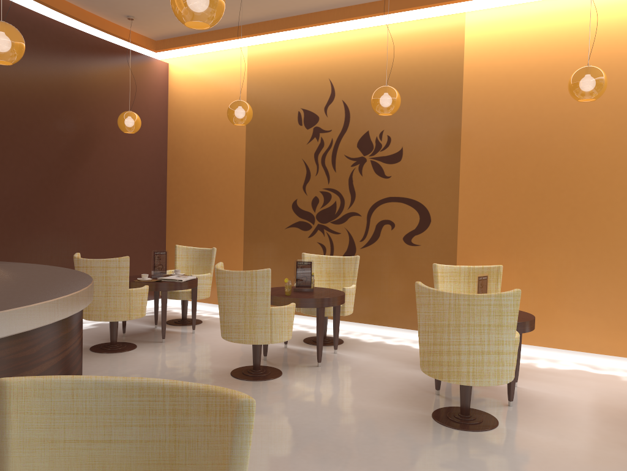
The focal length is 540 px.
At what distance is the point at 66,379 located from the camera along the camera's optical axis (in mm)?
1563

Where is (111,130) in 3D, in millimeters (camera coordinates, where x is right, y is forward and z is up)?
(-2822, 7596, 1460)

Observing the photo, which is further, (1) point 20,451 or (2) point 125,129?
(2) point 125,129

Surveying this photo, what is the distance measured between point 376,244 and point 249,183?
7.02 feet

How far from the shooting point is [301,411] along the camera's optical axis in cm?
409

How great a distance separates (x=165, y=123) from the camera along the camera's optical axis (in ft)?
27.9

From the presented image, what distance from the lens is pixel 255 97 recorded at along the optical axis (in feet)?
25.4

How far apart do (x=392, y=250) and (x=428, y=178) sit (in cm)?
99

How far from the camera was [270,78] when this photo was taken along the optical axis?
25.0 feet

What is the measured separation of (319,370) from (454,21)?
168 inches

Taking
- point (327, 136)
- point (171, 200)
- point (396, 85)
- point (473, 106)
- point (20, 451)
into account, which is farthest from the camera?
point (171, 200)

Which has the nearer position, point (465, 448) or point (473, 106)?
point (465, 448)

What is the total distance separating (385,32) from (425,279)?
122 inches

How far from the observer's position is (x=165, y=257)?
657cm

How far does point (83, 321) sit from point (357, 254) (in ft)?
12.2

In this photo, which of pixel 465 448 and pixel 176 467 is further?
pixel 465 448

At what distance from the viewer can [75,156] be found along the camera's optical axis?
7.07 meters

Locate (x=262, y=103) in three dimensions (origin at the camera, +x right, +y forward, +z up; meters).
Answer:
(-0.72, 7.69, 1.86)

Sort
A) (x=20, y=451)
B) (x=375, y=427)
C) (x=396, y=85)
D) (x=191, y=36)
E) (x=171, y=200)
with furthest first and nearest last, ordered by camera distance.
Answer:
(x=171, y=200)
(x=191, y=36)
(x=396, y=85)
(x=375, y=427)
(x=20, y=451)

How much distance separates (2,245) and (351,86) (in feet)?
15.0

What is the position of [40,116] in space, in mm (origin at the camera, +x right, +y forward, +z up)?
(-3296, 6547, 1436)

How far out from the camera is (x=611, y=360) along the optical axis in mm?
5750

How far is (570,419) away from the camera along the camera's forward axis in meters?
4.09
